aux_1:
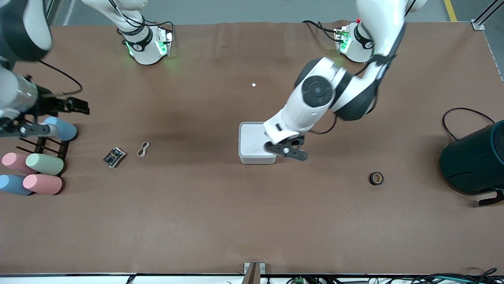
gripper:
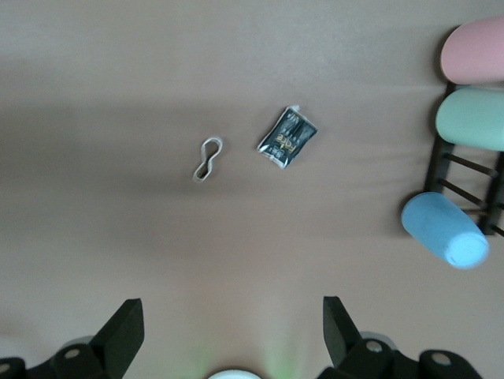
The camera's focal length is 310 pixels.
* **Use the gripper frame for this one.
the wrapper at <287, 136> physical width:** 0.051 metres
